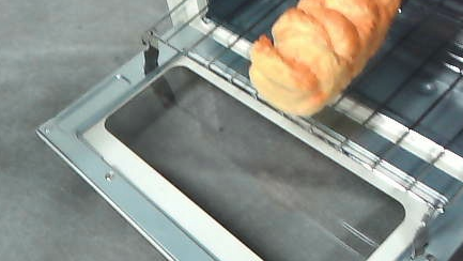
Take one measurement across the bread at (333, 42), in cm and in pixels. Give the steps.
Physical size ≈ 5.4 cm
Opposite edges: (297, 6), (360, 69)
Size in the image = √((360 − 297)² + (69 − 6)²) = 89 px
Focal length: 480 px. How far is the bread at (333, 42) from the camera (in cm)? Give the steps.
Distance = focal length × physical size ÷ size in the image = 480 × 5.4 ÷ 89 = 29.1 cm
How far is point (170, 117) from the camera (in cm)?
44.5
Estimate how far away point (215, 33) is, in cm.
43.2
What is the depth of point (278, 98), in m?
0.292
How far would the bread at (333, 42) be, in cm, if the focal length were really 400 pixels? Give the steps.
Distance = focal length × physical size ÷ size in the image = 400 × 5.4 ÷ 89 = 24.3 cm
